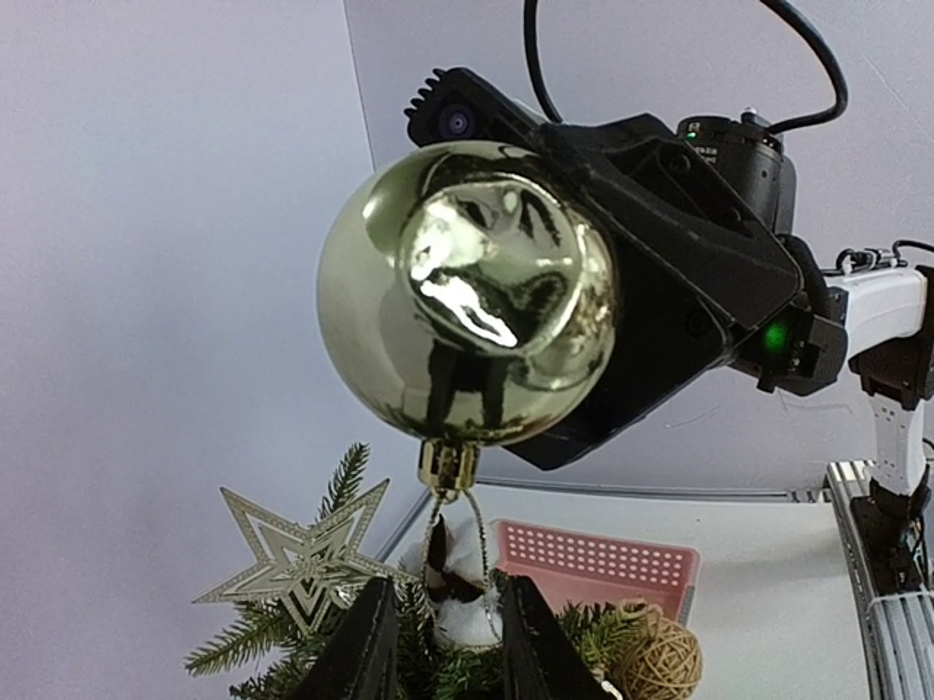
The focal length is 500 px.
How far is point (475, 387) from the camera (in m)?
0.07
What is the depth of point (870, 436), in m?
0.63
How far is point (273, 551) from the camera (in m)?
0.16
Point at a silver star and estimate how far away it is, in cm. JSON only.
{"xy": [313, 569], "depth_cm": 17.4}
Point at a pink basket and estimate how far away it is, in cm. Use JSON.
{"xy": [575, 568], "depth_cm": 61.9}
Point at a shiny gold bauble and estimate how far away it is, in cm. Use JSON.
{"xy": [469, 280], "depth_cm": 6.8}
